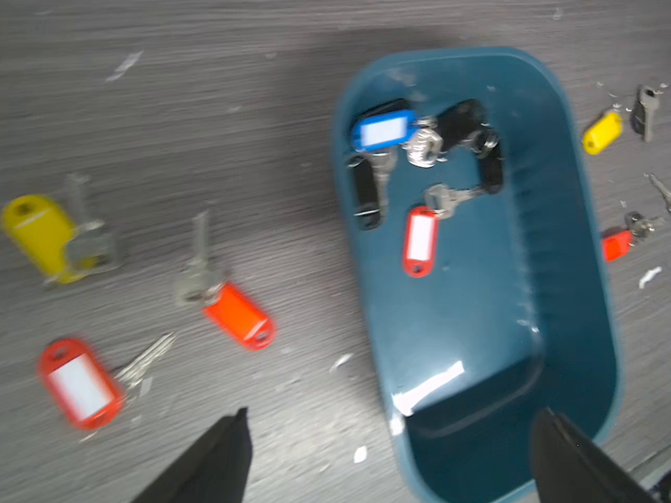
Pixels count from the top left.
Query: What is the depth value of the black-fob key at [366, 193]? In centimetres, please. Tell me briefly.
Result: 23.4 centimeters from the camera.
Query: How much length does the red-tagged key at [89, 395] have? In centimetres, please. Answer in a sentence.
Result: That's around 5.0 centimeters.
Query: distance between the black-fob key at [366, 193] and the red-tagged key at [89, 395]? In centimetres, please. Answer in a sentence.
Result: My estimate is 18.8 centimeters.
